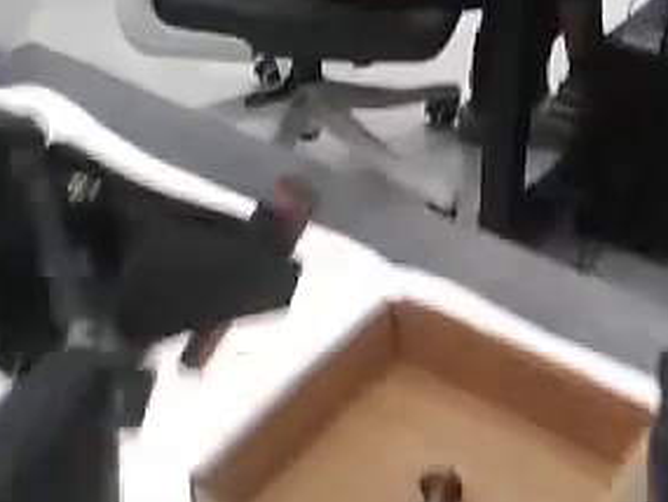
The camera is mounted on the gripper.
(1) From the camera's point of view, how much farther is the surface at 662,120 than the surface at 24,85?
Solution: Around 84.6cm
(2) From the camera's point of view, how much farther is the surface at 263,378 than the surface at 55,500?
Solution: Around 50.4cm
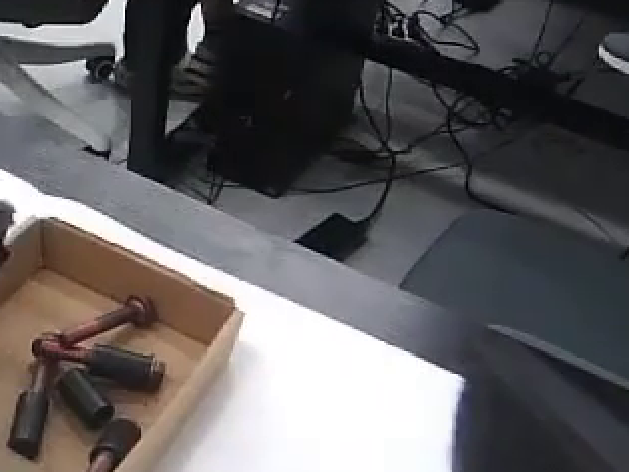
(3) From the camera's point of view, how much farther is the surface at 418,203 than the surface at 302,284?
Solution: Around 130.1cm
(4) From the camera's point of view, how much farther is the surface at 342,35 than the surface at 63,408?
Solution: Around 138.6cm
